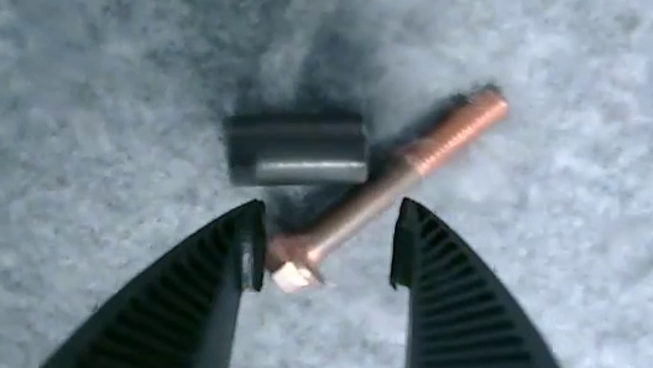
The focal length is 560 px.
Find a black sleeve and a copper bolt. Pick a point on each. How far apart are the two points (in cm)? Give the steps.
Black sleeve: pixel (297, 150), depth ≈ 13.1 cm
Copper bolt: pixel (395, 180), depth ≈ 13.9 cm
Gap in the image plane ≈ 2.6 cm
Depth gap = 13.9 - 13.1 = 0.8 cm
Total distance = √(gap in the image plane² + depth gap²) = √(2.6² + 0.8²) = 2.7 cm
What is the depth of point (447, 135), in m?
0.140
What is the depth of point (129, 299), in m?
0.092
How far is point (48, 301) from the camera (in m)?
0.147
